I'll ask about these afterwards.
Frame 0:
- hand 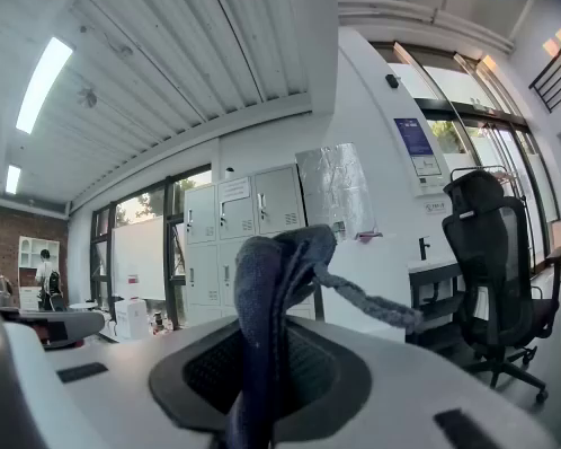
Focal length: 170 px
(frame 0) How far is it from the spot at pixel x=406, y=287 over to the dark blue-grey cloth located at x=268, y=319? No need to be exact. Approximately 1.1 meters.
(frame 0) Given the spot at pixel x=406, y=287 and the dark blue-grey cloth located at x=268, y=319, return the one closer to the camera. That's the dark blue-grey cloth located at x=268, y=319.
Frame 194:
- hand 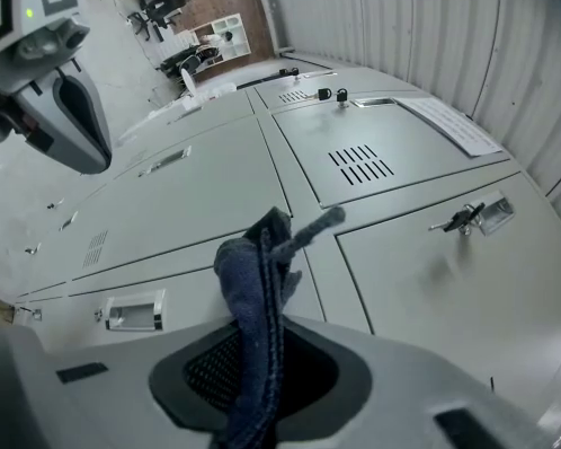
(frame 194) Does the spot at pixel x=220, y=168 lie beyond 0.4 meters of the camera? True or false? false
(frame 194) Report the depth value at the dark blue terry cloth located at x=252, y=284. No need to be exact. Maybe 0.1 meters.
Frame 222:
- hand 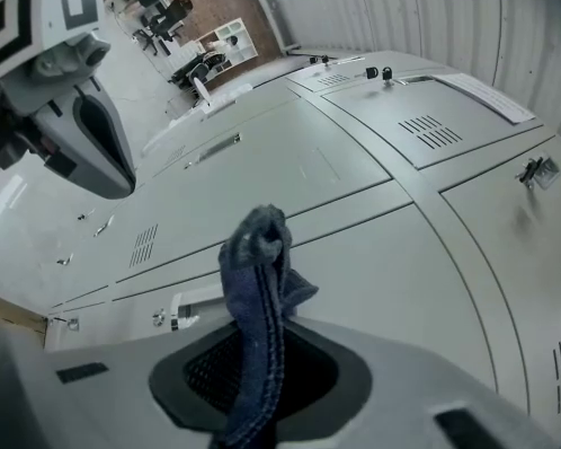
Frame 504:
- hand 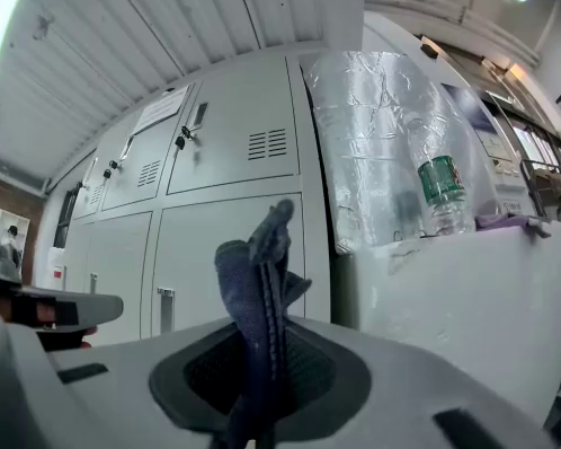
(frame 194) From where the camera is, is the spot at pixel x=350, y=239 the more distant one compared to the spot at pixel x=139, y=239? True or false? false
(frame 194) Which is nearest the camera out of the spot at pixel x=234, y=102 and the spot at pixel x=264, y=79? The spot at pixel x=234, y=102 is closer.
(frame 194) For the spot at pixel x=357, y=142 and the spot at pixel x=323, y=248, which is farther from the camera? It would be the spot at pixel x=357, y=142.
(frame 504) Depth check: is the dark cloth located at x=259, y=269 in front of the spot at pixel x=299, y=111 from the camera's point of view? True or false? true
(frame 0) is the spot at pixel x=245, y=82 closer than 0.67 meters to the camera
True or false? false
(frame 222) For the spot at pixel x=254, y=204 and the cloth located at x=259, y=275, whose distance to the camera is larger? That's the spot at pixel x=254, y=204.
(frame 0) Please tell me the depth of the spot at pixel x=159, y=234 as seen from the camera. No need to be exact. Maybe 2.1 meters.
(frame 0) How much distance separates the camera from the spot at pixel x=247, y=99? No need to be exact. The spot at pixel x=247, y=99 sits about 1.7 meters away.
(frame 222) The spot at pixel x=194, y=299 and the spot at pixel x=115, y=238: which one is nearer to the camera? The spot at pixel x=194, y=299 is nearer the lens.
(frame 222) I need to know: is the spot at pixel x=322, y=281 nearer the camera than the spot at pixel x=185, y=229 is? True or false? true
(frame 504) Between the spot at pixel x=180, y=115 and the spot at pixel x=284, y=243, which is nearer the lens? the spot at pixel x=284, y=243
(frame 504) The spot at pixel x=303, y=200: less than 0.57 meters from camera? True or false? true
